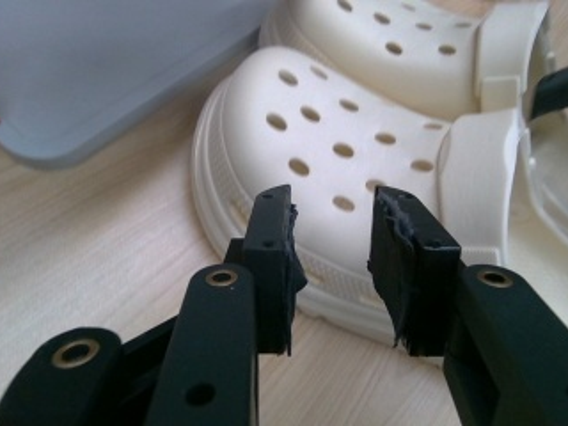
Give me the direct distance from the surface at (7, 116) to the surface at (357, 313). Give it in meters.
0.192m.
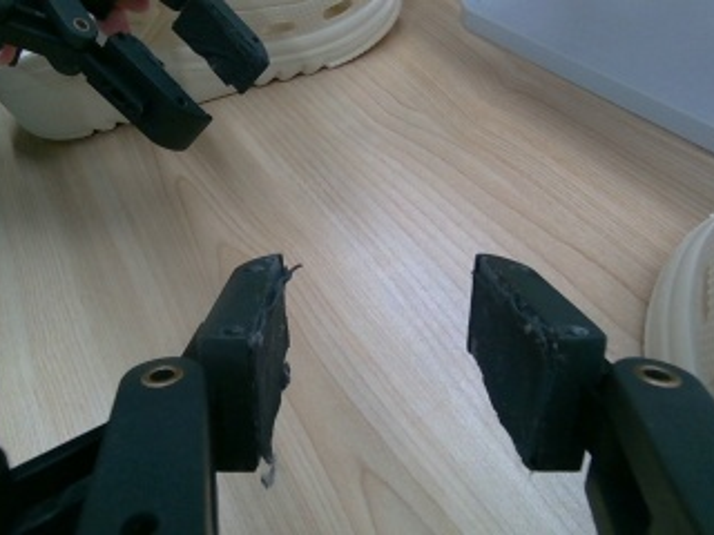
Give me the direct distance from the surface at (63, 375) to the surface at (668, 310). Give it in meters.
0.249m.
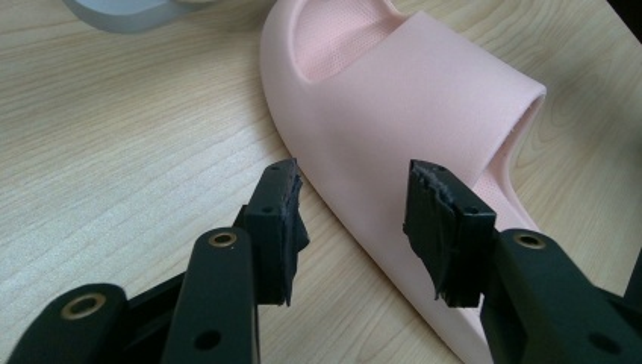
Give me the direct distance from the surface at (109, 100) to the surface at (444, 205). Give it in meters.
0.153m.
